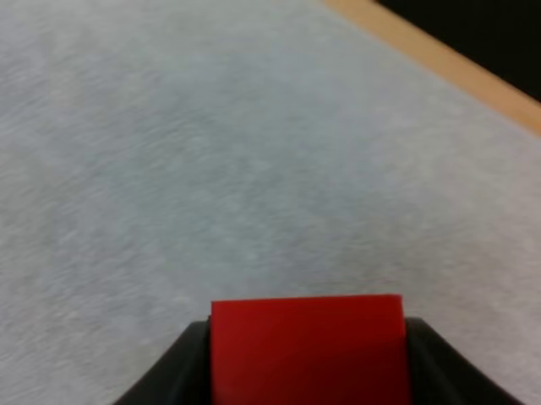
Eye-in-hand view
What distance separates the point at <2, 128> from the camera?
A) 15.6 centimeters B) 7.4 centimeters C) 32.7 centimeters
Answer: C
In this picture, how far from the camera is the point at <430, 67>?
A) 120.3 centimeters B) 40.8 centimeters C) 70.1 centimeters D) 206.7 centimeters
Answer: B
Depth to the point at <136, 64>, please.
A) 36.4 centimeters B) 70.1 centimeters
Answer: A
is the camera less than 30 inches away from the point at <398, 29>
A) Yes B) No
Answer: A
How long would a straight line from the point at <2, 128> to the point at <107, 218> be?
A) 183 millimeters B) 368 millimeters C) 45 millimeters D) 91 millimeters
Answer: D
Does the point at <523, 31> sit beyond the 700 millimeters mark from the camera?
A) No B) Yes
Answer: A
